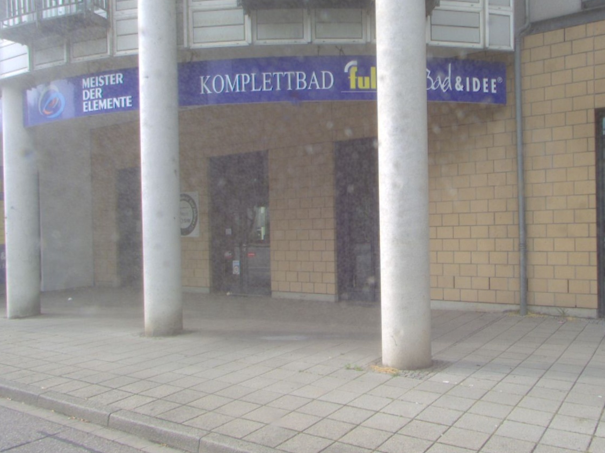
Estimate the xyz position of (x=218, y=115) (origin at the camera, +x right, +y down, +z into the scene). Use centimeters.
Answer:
(-183, -236, 1190)

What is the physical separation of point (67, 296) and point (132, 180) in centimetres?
355

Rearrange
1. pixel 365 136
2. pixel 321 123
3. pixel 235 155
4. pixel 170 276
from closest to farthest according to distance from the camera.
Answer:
pixel 170 276, pixel 365 136, pixel 321 123, pixel 235 155

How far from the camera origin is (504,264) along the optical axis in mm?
8077

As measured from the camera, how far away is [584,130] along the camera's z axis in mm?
7342

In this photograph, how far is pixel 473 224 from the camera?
8388 mm

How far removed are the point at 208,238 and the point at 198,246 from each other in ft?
1.17

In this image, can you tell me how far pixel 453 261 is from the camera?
8.59m

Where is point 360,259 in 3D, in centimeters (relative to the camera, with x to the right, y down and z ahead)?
(175, 95, 1568)

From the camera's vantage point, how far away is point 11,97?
9.60 metres

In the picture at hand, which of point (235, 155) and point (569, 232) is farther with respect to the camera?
point (235, 155)

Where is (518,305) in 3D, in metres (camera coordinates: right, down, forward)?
(3.37, 1.18, 7.92)

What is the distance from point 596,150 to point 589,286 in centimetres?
191

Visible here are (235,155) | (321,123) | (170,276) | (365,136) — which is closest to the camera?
(170,276)

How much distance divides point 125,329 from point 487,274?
5.56m

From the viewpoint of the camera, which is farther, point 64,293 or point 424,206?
point 64,293

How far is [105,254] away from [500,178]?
10.6 metres

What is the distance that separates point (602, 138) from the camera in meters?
7.54

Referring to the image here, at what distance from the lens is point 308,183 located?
34.2 ft

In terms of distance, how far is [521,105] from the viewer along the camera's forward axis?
7.77 meters

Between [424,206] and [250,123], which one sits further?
[250,123]

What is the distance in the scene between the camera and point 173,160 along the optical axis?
7.42 metres

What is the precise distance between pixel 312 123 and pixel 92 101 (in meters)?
3.86
